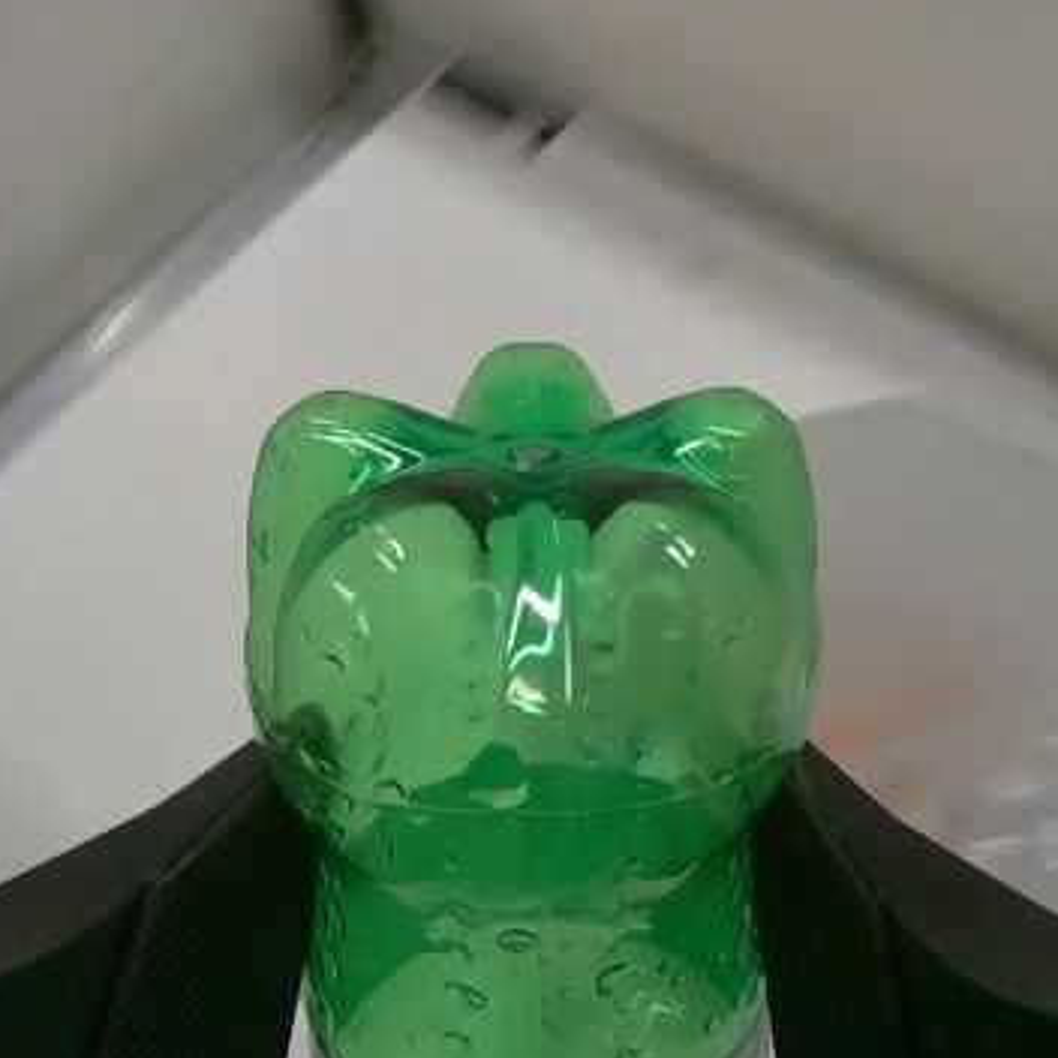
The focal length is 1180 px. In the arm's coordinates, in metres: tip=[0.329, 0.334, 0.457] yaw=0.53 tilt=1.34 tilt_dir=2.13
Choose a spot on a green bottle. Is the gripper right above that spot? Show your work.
Green bottle: at (521, 638)
Spot straight below the gripper: (540, 741)
Error right in the picture ≈ 0.006 m
Error up in the picture ≈ -0.006 m, after correcting for the viewing angle (in raw pixels, the point is above the landing spot)
Picture right, in the arm's axes = (cos(yaw), sin(yaw)) = (cos(0.53), sin(0.53)) = (0.863, 0.506)
Picture up, in the arm's axes = (-sin(yaw), cos(yaw)) = (-0.506, 0.863)
Move = error right × picture right + error up × picture up = 0.006 × (0.863, 0.506) + (-0.006) × (-0.506, 0.863) = (0.008, -0.002) m
New position = tip + move = (0.329, 0.334) + (0.008, -0.002) = (0.337, 0.332) m
Length of the move = √(0.008² + (-0.002)²) = 0.008 m
Lined up (within 0.02 m)? 0.008 < 0.02, so yes
